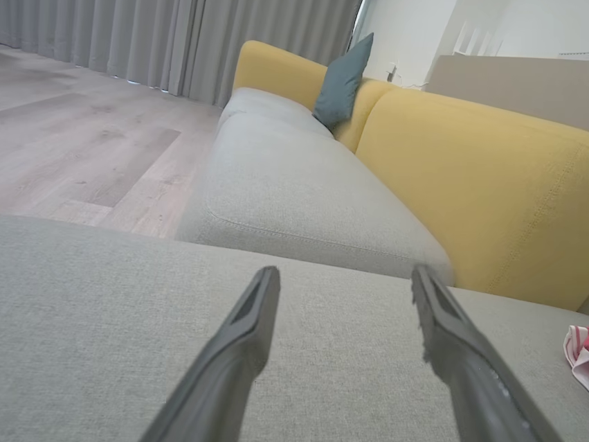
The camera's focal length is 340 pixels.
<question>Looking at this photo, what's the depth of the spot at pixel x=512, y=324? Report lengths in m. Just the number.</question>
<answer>0.420</answer>
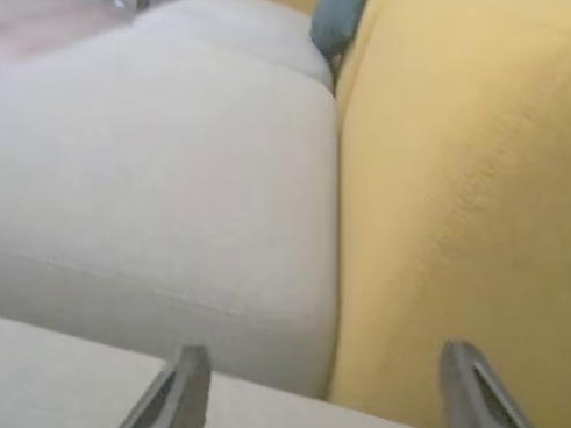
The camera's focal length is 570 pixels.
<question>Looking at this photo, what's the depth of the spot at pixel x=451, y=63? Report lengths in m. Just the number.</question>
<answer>0.567</answer>
